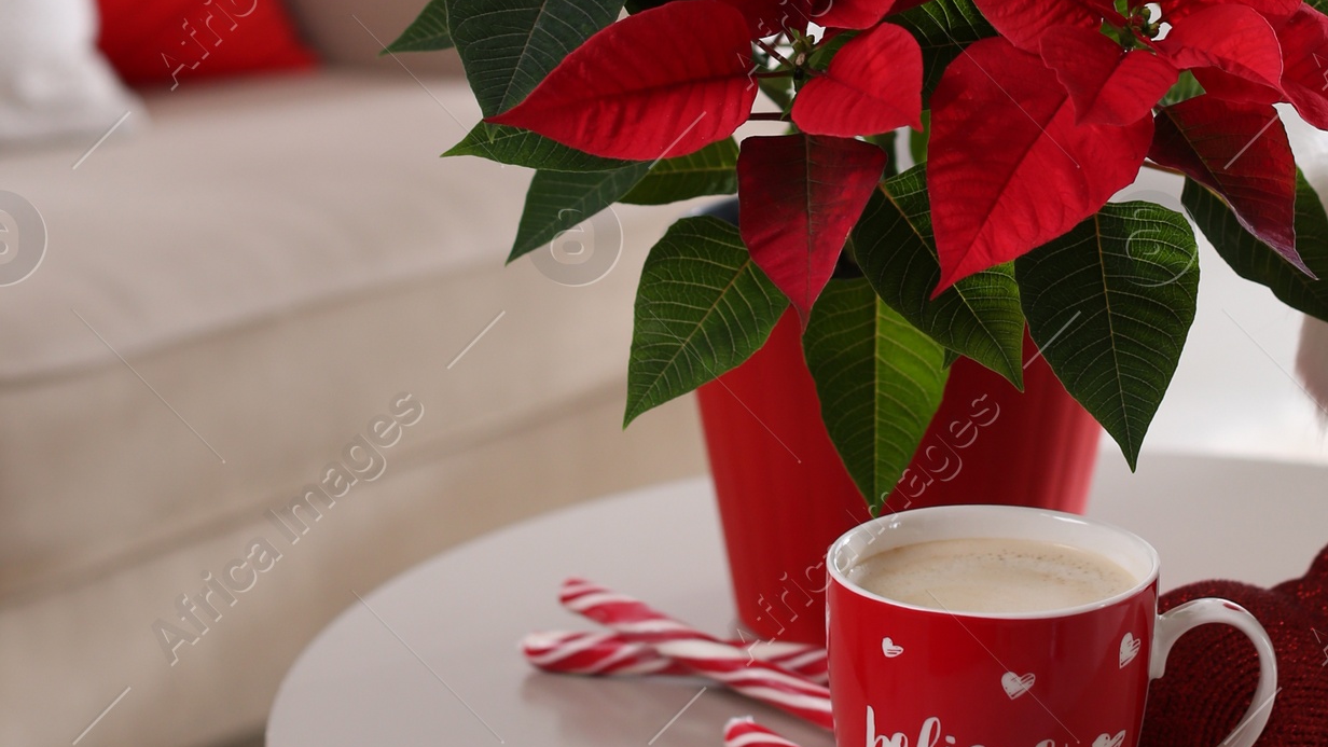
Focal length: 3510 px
The physical width of the red flower pot comes out to 0.116 m.
The red ceramic mug has a depth from the camera of 0.911 m.
As the crow flies, the red ceramic mug near (1004, 724) to the red flower pot near (826, 497) is 0.162 m.
